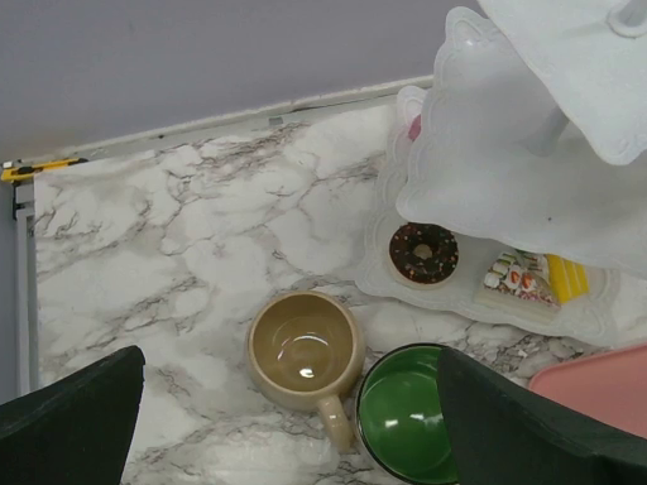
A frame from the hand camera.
(1) The chocolate donut at (423, 251) — how far ahead of the fingertips along the approach axis, in centimetres? Number only.
Solution: 26.2
(2) Looking at the image, is the chocolate donut at (423, 251) situated on the gripper's left or right?
Solution: right
(3) What is the remaining forward travel for the fingers to reach the beige mug at (305, 337), in centimetres? Number only.
Solution: 18.5
